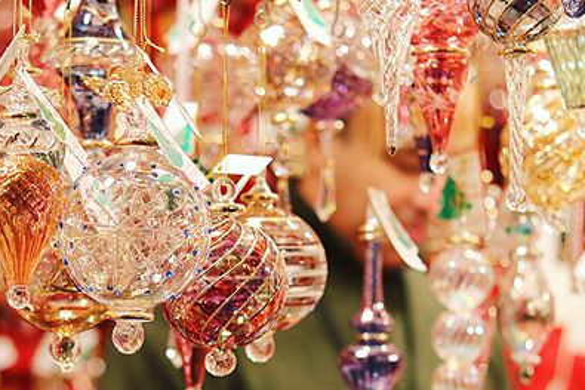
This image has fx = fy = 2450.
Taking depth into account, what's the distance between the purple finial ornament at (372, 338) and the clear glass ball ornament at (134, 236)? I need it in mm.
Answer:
I get 379mm.
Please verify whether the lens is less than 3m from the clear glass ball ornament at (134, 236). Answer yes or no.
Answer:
Yes.
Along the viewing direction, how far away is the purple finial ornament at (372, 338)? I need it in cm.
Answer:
About 149.6cm.
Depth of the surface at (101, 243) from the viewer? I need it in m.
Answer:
Somewhere near 1.154m.
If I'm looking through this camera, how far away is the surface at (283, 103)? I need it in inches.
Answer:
It's roughly 57.2in from the lens.
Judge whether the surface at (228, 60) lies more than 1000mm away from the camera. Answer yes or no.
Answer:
Yes.
